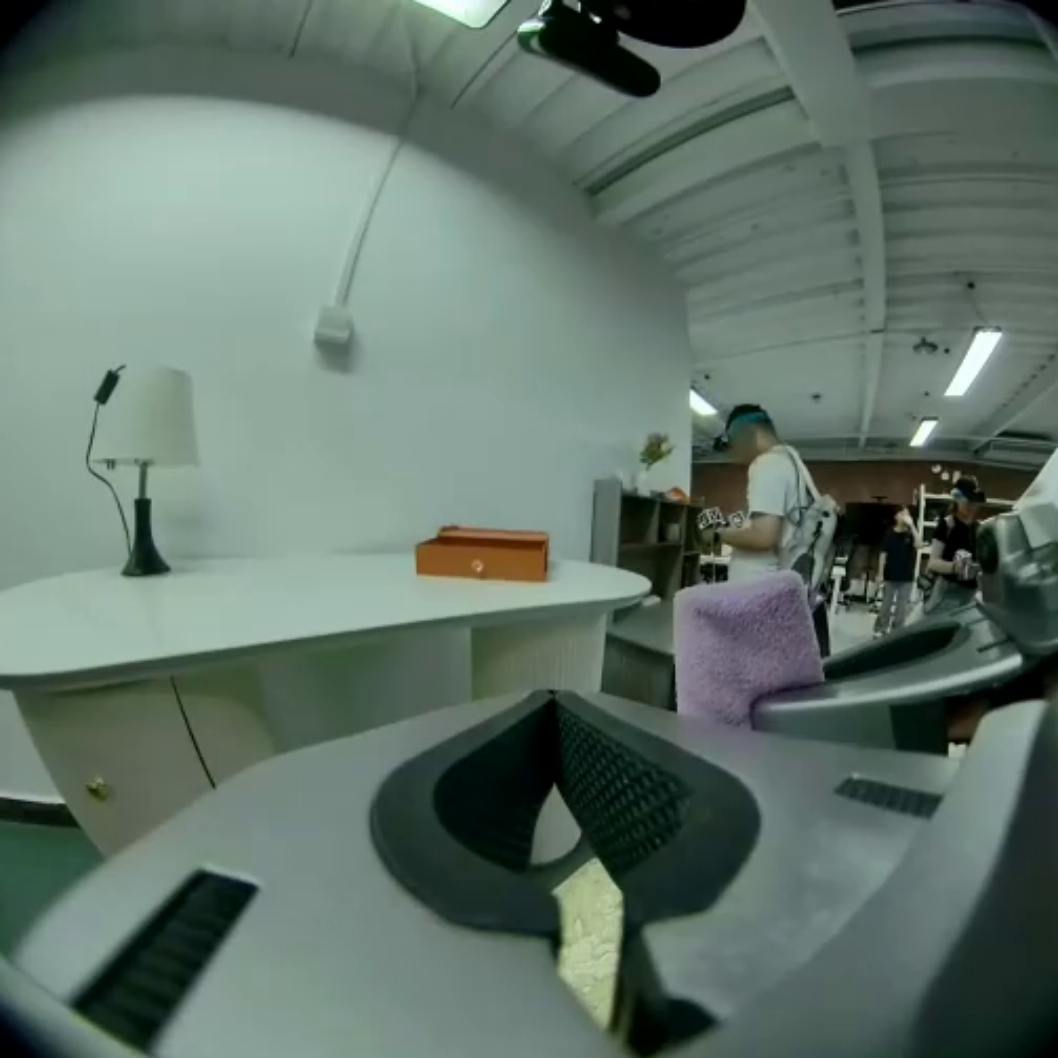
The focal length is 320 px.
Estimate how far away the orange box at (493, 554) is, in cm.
58.2
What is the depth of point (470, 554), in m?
0.552
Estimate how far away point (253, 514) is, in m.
0.576
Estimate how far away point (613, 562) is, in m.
1.262
